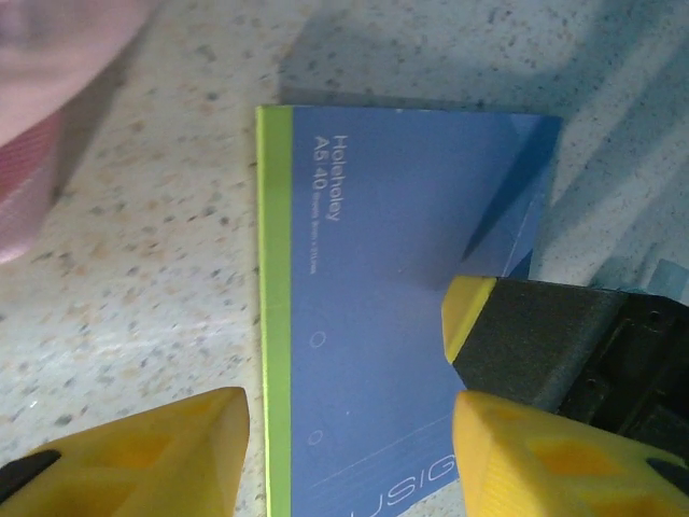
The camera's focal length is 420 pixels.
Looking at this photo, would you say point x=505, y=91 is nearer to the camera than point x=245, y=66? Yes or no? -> no
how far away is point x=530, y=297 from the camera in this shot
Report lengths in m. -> 0.133
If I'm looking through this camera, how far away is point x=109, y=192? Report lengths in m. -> 0.107
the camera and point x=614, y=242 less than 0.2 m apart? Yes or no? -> no
